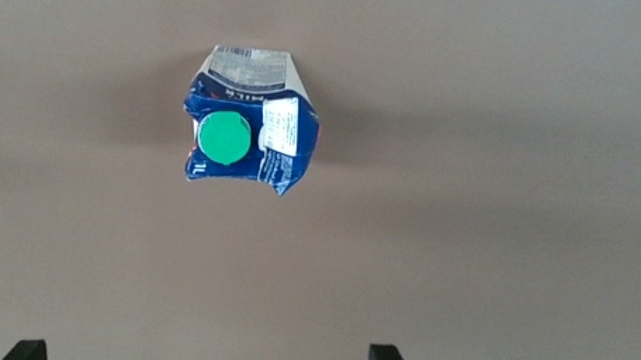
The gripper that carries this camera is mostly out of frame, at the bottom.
> In the wrist cam, what up/down offset separates the end effector's pointing axis from the green cap at pixel (x=225, y=135)? Roughly is fine.
5 cm up
